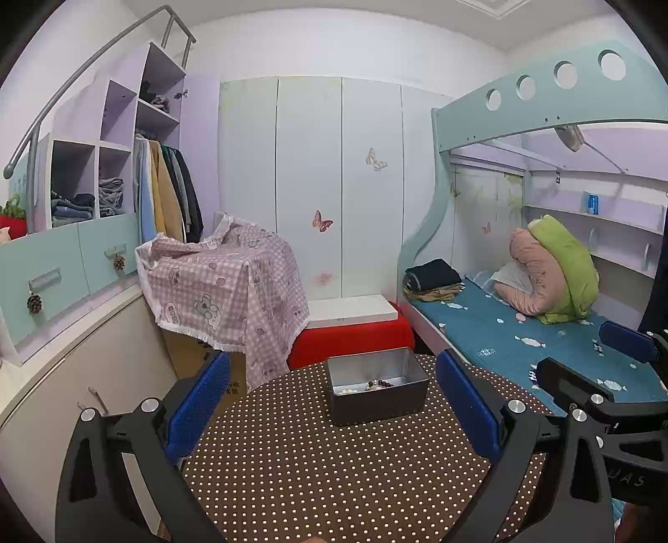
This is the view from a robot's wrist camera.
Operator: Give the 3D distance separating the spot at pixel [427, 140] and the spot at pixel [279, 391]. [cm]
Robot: 170.5
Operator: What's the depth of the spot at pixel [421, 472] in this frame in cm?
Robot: 24.8
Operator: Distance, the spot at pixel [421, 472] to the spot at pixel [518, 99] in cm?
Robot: 126.9
